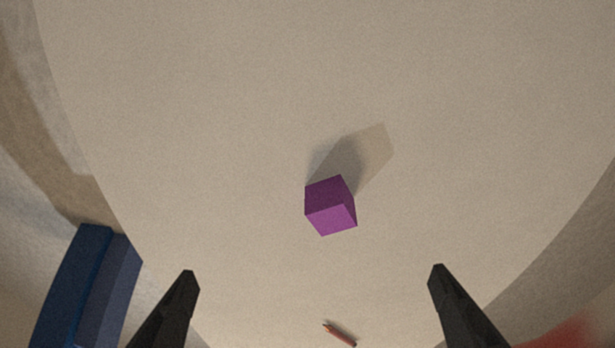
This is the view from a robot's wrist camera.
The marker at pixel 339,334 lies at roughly 429 mm from the camera.
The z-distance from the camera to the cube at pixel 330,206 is 193 mm.
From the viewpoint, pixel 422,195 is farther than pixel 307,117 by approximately 47 mm.
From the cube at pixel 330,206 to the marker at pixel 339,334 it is 335 mm.
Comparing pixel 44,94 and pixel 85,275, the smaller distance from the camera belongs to pixel 44,94.
